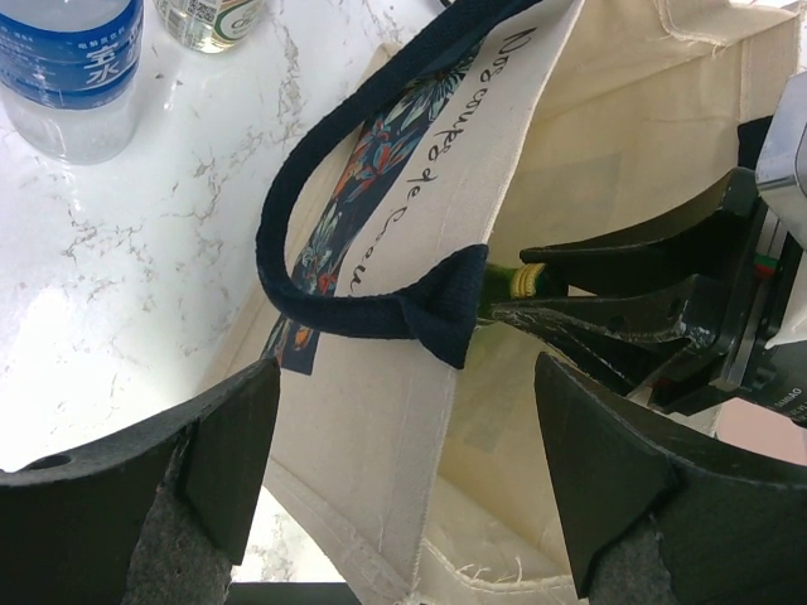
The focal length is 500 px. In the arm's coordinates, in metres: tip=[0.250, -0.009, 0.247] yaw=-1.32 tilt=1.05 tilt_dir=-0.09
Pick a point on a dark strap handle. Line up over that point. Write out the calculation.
Dark strap handle: at (433, 311)
Spot straight below the gripper: (405, 366)
Error right in the image ~ 0.001 m
Error up in the image ~ 0.015 m
Image right, in the arm's axes = (cos(yaw), sin(yaw)) = (cos(-1.32), sin(-1.32)) = (0.248, -0.969)
Image up, in the arm's axes = (-sin(yaw), cos(yaw)) = (0.969, 0.248)
Move = error right * image right + error up * image up = 0.001 * (0.248, -0.969) + 0.015 * (0.969, 0.248) = (0.015, 0.003) m
New position = tip + move = (0.250, -0.009) + (0.015, 0.003) = (0.265, -0.006) m
Length of the move = sqrt(0.015**2 + 0.003**2) = 0.015 m
Lined up to begin with (within 0.02 m)? 0.015 < 0.02, so yes
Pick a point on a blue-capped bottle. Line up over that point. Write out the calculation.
Blue-capped bottle: at (71, 51)
Spot straight below the gripper: (405, 366)
Error right in the image ~ -0.094 m
Error up in the image ~ 0.115 m
Image right, in the arm's axes = (cos(yaw), sin(yaw)) = (cos(-1.32), sin(-1.32)) = (0.248, -0.969)
Image up, in the arm's axes = (-sin(yaw), cos(yaw)) = (0.969, 0.248)
Move = error right * image right + error up * image up = -0.094 * (0.248, -0.969) + 0.115 * (0.969, 0.248) = (0.088, 0.120) m
New position = tip + move = (0.250, -0.009) + (0.088, 0.120) = (0.338, 0.111) m
Length of the move = sqrt(0.088**2 + 0.120**2) = 0.149 m
Lined up to begin with (within 0.02 m)? 0.149 >= 0.02, so no
